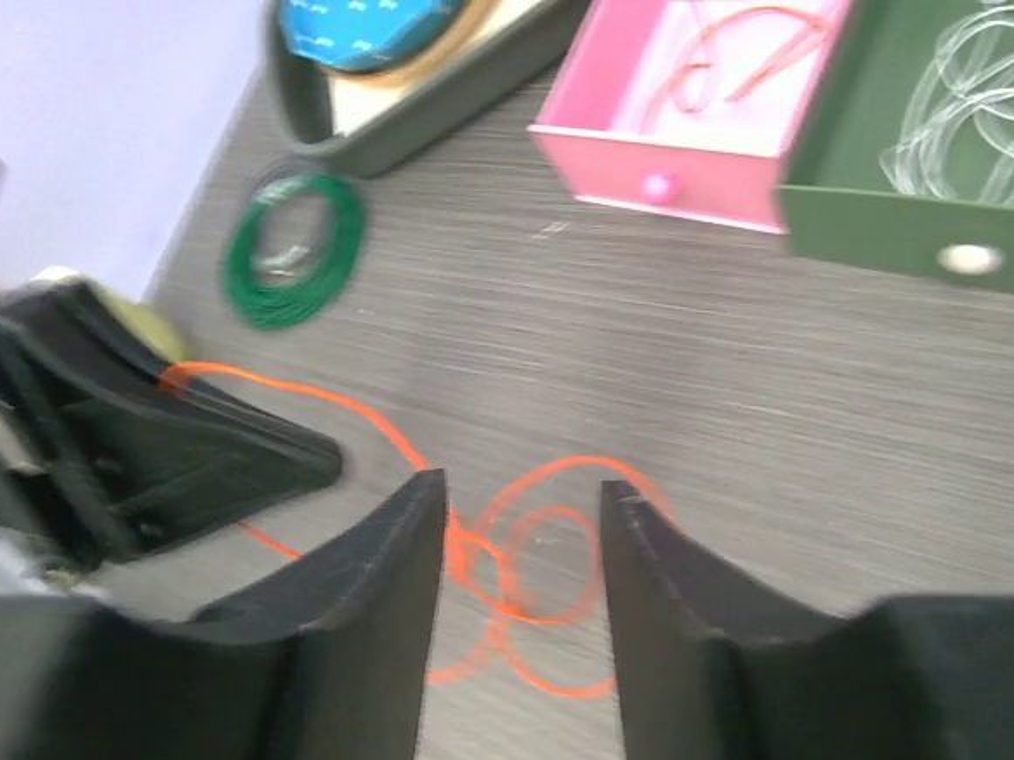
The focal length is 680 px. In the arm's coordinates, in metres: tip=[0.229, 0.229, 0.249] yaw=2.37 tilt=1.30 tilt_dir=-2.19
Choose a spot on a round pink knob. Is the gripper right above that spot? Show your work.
Round pink knob: at (658, 186)
Where the gripper would land: (739, 608)
Error right in the image ~ -0.010 m
Error up in the image ~ 0.230 m
Image right, in the arm's axes = (cos(yaw), sin(yaw)) = (cos(2.37), sin(2.37)) = (-0.717, 0.697)
Image up, in the arm's axes = (-sin(yaw), cos(yaw)) = (-0.697, -0.717)
Move = error right * image right + error up * image up = -0.010 * (-0.717, 0.697) + 0.230 * (-0.697, -0.717) = (-0.153, -0.172) m
New position = tip + move = (0.229, 0.229) + (-0.153, -0.172) = (0.076, 0.057) m
Distance to move = sqrt((-0.153)**2 + (-0.172)**2) = 0.230 m
Lined up (within 0.02 m)? 0.230 >= 0.02, so no
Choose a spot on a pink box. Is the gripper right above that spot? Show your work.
Pink box: at (624, 146)
Where the gripper would land: (739, 608)
Error right in the image ~ -0.021 m
Error up in the image ~ 0.241 m
Image right, in the arm's axes = (cos(yaw), sin(yaw)) = (cos(2.37), sin(2.37)) = (-0.717, 0.697)
Image up, in the arm's axes = (-sin(yaw), cos(yaw)) = (-0.697, -0.717)
Move = error right * image right + error up * image up = -0.021 * (-0.717, 0.697) + 0.241 * (-0.697, -0.717) = (-0.153, -0.187) m
New position = tip + move = (0.229, 0.229) + (-0.153, -0.187) = (0.076, 0.042) m
Distance to move = sqrt((-0.153)**2 + (-0.187)**2) = 0.242 m
Lined up (within 0.02 m)? 0.242 >= 0.02, so no
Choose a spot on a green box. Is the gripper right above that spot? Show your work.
Green box: at (848, 216)
Where the gripper would land: (739, 608)
Error right in the image ~ 0.082 m
Error up in the image ~ 0.176 m
Image right, in the arm's axes = (cos(yaw), sin(yaw)) = (cos(2.37), sin(2.37)) = (-0.717, 0.697)
Image up, in the arm's axes = (-sin(yaw), cos(yaw)) = (-0.697, -0.717)
Move = error right * image right + error up * image up = 0.082 * (-0.717, 0.697) + 0.176 * (-0.697, -0.717) = (-0.181, -0.069) m
New position = tip + move = (0.229, 0.229) + (-0.181, -0.069) = (0.048, 0.160) m
Distance to move = sqrt((-0.181)**2 + (-0.069)**2) = 0.194 m
Lined up (within 0.02 m)? 0.194 >= 0.02, so no
